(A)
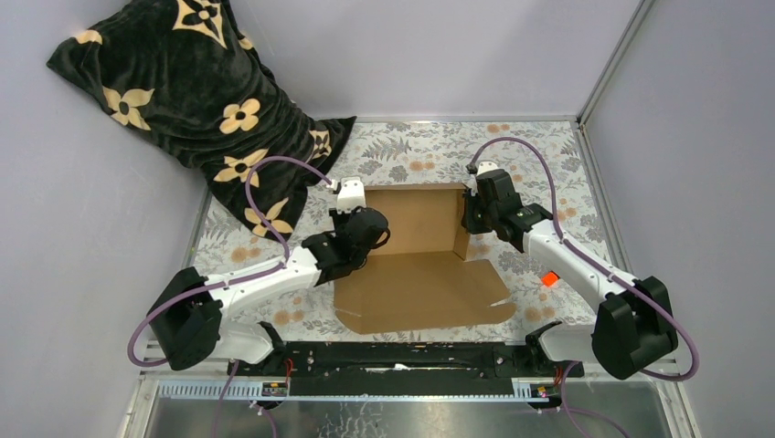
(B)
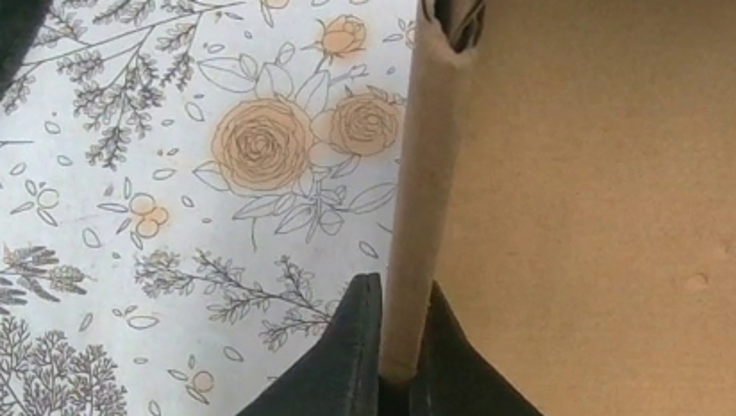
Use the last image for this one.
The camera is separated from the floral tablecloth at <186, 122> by 309 millimeters.
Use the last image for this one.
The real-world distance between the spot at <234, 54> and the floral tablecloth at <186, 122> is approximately 34 millimeters.
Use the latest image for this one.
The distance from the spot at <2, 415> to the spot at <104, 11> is 163 millimeters.
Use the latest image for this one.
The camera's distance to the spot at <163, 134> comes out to 308 millimeters.
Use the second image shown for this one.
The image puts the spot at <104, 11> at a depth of 324 millimeters.
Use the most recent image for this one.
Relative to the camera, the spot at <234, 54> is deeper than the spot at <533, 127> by 165 millimeters.
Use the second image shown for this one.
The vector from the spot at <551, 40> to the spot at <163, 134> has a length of 202 millimeters.
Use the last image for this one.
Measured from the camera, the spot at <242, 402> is 280 millimeters away.
